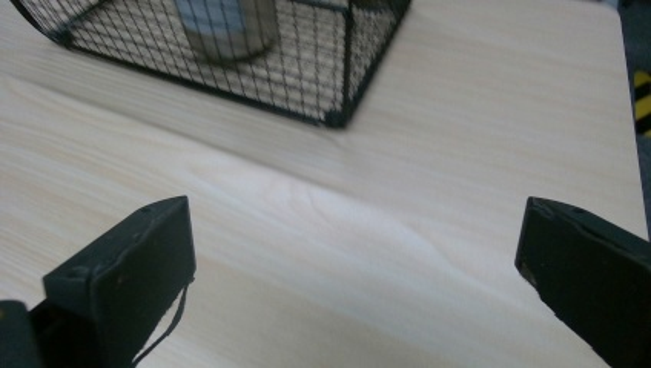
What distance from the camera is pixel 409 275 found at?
0.661 feet

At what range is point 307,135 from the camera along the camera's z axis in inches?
10.36

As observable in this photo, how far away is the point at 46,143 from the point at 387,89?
0.281 metres

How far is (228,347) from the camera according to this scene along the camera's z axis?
181 mm

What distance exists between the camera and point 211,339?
0.183m

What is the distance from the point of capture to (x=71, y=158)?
253 millimetres

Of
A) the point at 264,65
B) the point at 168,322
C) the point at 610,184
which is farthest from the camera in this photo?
the point at 264,65

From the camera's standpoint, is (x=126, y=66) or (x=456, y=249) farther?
(x=126, y=66)

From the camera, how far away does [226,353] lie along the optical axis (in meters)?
0.179

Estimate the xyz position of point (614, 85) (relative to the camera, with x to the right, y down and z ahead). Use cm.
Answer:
(25.8, -8.9, 29.3)

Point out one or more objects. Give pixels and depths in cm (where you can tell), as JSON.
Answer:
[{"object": "basket", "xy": [338, 85]}, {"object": "can", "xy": [226, 26], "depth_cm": 27.4}]

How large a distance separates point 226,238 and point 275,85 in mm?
148

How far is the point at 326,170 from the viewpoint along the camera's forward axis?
24.5 cm

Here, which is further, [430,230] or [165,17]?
[165,17]

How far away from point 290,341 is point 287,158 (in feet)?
0.415

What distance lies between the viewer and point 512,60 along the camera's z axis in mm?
314

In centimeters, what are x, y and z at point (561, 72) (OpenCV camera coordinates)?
(21.8, -10.3, 30.3)

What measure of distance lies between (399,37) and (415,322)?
272 millimetres
